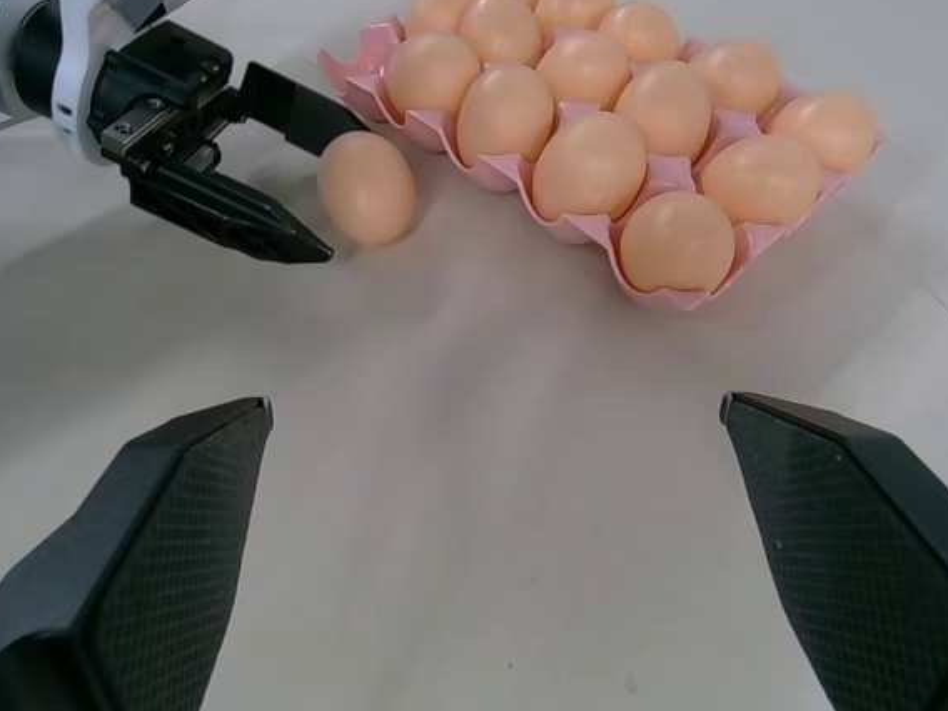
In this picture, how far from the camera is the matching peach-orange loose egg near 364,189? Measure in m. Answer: 0.262 meters
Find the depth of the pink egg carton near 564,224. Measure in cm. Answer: 25.8 centimeters
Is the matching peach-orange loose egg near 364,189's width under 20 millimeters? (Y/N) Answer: N
